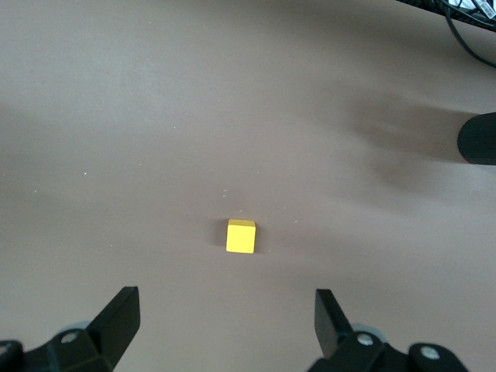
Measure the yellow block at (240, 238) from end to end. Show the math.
True size ≈ 5.8 cm
Edge pixels: (239, 251), (242, 220)
Apparent size = sqrt((242 - 239)^2 + (251 - 220)^2) = 31 px
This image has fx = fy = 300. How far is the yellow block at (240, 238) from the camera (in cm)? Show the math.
Depth = focal length * true size / apparent size = 300 * 5.8 / 31 = 56.1 cm
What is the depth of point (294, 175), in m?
0.577
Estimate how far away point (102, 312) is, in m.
0.124
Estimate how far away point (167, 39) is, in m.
0.540
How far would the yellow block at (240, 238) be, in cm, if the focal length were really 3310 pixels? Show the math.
Depth = focal length * true size / apparent size = 3310 * 5.8 / 31 = 619.3 cm
